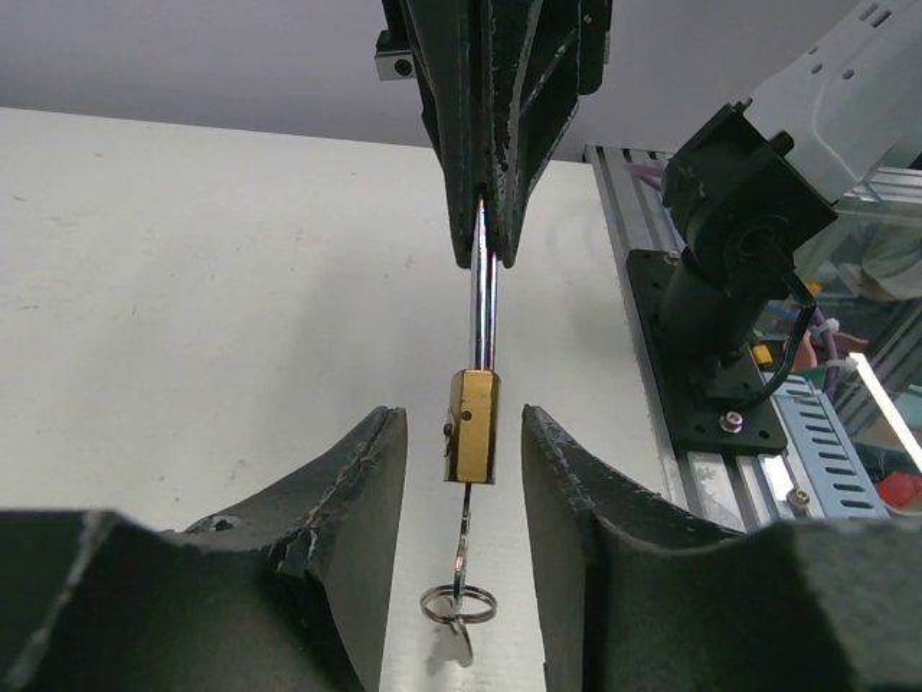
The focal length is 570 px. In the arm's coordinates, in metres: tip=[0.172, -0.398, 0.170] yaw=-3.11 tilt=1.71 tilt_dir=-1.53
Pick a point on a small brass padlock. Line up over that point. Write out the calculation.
Small brass padlock: at (471, 424)
Where the gripper would land: (462, 420)
Gap right in the picture ≈ 0.002 m
Gap up in the picture ≈ -0.014 m
Picture right, in the arm's axes = (cos(yaw), sin(yaw)) = (cos(-3.11), sin(-3.11)) = (-1.000, -0.032)
Picture up, in the arm's axes = (-sin(yaw), cos(yaw)) = (0.032, -1.000)
Move = gap right * picture right + gap up * picture up = 0.002 * (-1.000, -0.032) + (-0.014) * (0.032, -1.000) = (-0.002, 0.014) m
Target = tip + move = (0.172, -0.398) + (-0.002, 0.014) = (0.170, -0.384) m
Distance to move = sqrt((-0.002)^2 + 0.014^2) = 0.014 m
Already lined up (within 0.02 m)? 0.014 < 0.02, so yes
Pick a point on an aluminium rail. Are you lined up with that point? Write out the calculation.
Aluminium rail: at (749, 477)
Where the gripper would land: (462, 420)
Gap right in the picture ≈ 0.177 m
Gap up in the picture ≈ 0.097 m (measured in the arm's xy plane; from this camera angle, the point appears below the landing spot)
Picture right, in the arm's axes = (cos(yaw), sin(yaw)) = (cos(-3.11), sin(-3.11)) = (-1.000, -0.032)
Picture up, in the arm's axes = (-sin(yaw), cos(yaw)) = (0.032, -1.000)
Move = gap right * picture right + gap up * picture up = 0.177 * (-1.000, -0.032) + 0.097 * (0.032, -1.000) = (-0.174, -0.103) m
Target = tip + move = (0.172, -0.398) + (-0.174, -0.103) = (-0.002, -0.501) m
Distance to move = sqrt((-0.174)^2 + (-0.103)^2) = 0.202 m
Lined up (within 0.02 m)? 0.202 >= 0.02, so no
